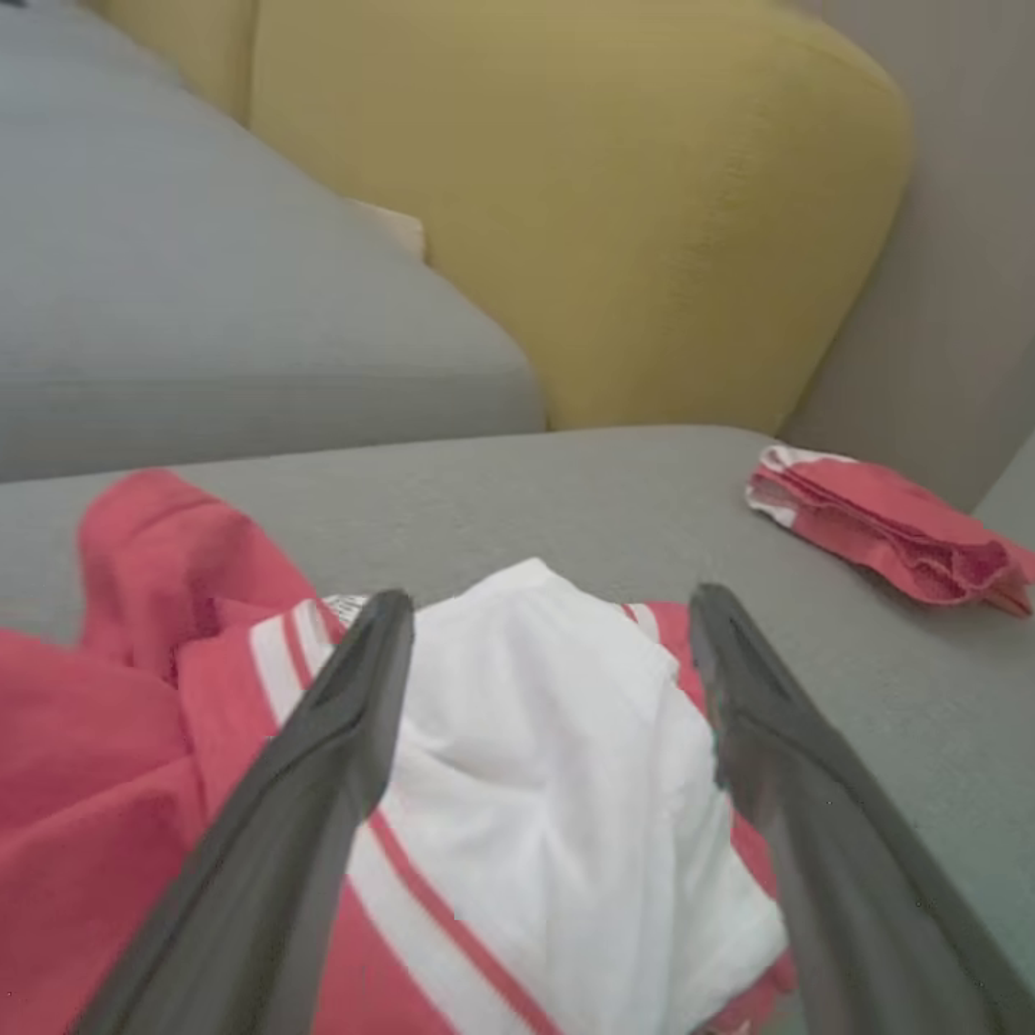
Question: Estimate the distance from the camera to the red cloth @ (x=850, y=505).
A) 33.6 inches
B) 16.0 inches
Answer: B)

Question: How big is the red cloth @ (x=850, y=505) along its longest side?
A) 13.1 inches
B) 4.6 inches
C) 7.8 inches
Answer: C)

